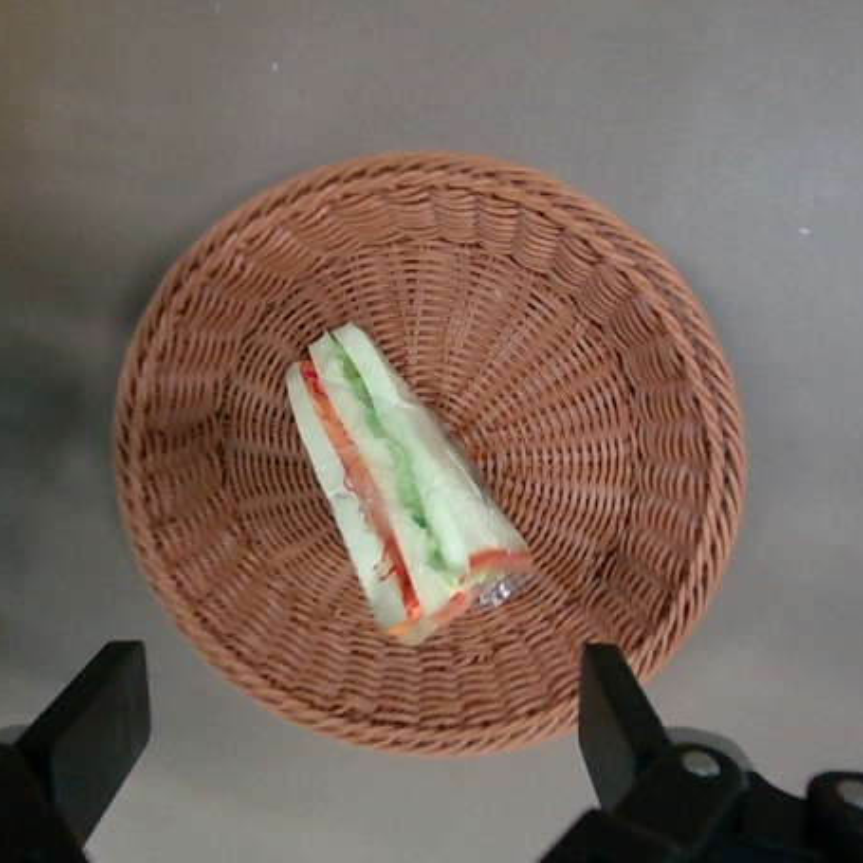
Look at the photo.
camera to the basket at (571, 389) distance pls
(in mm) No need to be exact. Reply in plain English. The camera is 360 millimetres from the basket at (571, 389).
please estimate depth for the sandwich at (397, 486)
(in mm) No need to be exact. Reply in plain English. The depth is 296 millimetres.
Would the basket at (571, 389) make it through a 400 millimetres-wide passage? yes
